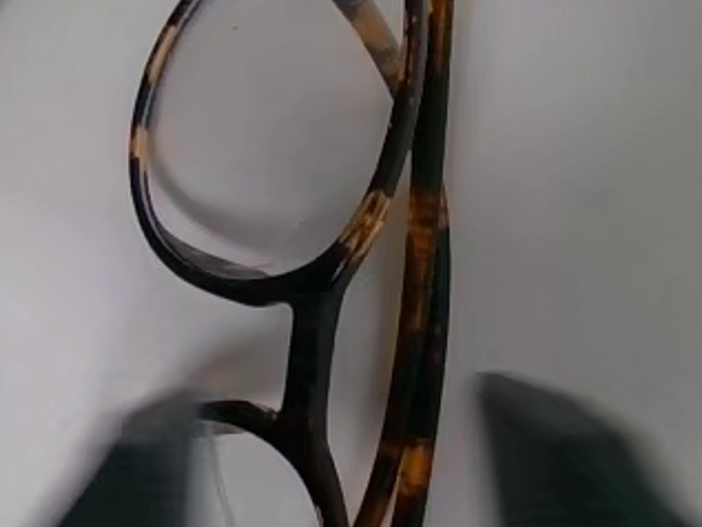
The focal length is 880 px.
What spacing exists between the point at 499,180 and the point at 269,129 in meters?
0.035

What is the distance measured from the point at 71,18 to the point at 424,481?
0.091 meters

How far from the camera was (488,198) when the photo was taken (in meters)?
0.132

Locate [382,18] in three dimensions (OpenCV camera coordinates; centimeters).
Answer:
(0.4, -3.6, 13.4)

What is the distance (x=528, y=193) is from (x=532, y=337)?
2.1 centimetres

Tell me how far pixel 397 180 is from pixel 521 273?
27 millimetres

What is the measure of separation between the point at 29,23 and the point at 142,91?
0.025 m

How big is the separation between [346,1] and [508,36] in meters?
0.024

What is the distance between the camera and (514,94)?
0.437 feet

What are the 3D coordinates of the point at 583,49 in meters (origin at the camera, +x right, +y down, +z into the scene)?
(0.033, -0.031, 0.133)

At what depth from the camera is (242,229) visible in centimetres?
13.4

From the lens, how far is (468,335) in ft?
0.429

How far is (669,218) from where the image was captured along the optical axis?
13.0 centimetres

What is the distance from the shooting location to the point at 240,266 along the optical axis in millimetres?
126

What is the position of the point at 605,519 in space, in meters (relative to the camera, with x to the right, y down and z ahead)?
(0.021, 0.021, 0.073)

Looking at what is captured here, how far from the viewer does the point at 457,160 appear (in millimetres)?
133

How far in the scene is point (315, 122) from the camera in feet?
0.441

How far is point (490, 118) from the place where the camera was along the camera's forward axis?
0.133 metres
